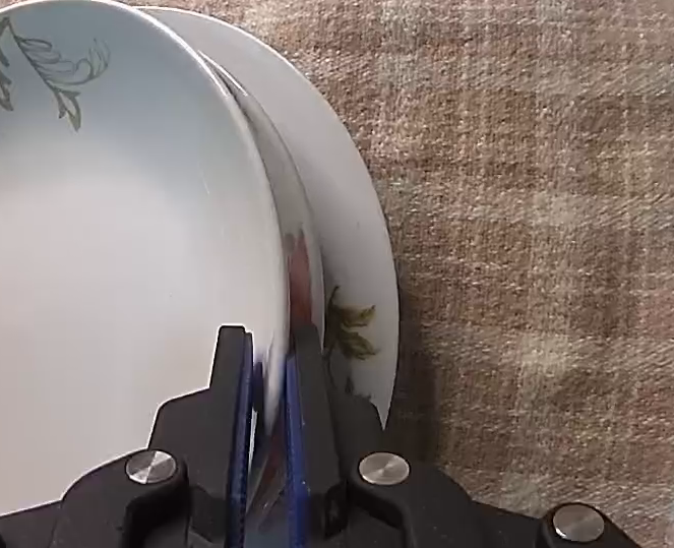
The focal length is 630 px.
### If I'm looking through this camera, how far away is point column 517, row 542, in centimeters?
Approximately 7.5 cm.

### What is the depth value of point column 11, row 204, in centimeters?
Approximately 17.3 cm.

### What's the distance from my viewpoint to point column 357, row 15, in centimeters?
Approximately 18.6 cm.

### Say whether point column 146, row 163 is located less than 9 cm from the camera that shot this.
No.

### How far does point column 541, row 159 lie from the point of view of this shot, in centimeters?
Approximately 16.7 cm.

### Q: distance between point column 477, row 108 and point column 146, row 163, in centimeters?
Approximately 9.4 cm.

